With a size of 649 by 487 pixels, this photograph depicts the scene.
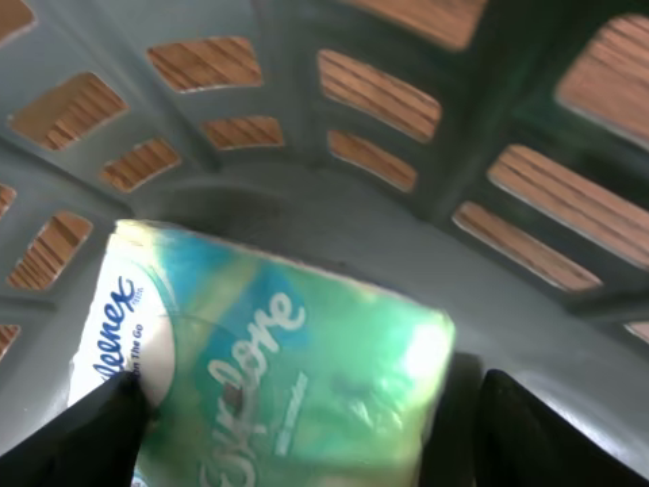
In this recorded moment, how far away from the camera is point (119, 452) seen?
76mm

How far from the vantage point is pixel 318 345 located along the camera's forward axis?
0.258ft

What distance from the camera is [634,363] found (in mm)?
93

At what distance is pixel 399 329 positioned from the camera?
7.8 centimetres

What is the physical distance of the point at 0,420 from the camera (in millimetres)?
108

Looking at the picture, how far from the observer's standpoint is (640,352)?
0.09 meters

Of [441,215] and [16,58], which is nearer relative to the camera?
[16,58]

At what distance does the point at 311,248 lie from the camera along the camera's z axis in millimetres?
106

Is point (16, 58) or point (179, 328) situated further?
point (179, 328)

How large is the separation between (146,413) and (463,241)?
0.242 feet

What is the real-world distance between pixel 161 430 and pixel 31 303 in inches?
1.81

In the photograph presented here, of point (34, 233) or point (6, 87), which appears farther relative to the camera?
point (34, 233)

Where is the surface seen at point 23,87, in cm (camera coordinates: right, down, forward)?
(-4.9, -2.5, 6.6)

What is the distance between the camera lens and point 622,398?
95 mm

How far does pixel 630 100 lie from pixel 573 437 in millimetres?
106

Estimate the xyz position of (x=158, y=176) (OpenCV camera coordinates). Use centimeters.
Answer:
(-4.1, -1.7, 10.6)

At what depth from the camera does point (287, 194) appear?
0.11 metres

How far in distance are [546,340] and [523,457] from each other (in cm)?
3.4

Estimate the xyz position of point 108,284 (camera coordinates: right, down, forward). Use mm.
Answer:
(-47, 9, 93)

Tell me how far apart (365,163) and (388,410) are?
0.05 metres
